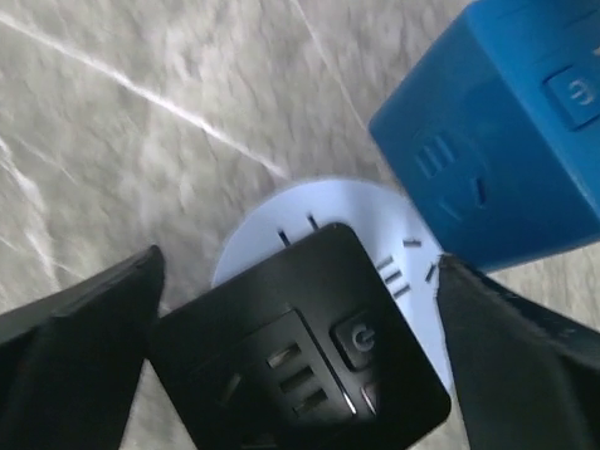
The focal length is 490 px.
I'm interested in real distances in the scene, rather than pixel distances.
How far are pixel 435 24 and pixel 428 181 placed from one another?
150 mm

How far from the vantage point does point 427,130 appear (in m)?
0.13

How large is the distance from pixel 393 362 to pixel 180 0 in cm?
19.2

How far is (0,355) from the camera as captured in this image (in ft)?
0.25

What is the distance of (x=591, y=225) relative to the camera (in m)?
0.10

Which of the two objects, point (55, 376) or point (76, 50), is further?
point (76, 50)

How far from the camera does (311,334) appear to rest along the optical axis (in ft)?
0.40

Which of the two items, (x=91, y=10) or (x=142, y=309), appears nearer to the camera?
(x=142, y=309)

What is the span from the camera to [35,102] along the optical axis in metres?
0.21

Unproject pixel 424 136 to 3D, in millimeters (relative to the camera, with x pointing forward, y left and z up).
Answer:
(128, -33, 23)

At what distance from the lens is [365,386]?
12.0 cm

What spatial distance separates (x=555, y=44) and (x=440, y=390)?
0.09 meters

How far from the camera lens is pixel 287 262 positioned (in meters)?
0.12

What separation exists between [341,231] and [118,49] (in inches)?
5.96

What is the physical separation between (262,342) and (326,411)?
22mm

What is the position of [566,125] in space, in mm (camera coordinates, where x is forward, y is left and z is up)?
(98, -55, 21)

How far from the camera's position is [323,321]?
0.12 metres

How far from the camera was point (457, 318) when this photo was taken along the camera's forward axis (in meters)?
0.13

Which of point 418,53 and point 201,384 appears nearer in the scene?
point 201,384

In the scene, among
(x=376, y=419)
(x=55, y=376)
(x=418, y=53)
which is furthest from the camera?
(x=418, y=53)

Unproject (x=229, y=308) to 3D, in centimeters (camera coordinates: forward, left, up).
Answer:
(12.3, 1.7, -2.0)

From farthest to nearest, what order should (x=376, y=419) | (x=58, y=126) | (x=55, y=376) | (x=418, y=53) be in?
(x=418, y=53) → (x=58, y=126) → (x=376, y=419) → (x=55, y=376)

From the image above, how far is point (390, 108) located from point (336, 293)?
0.05m
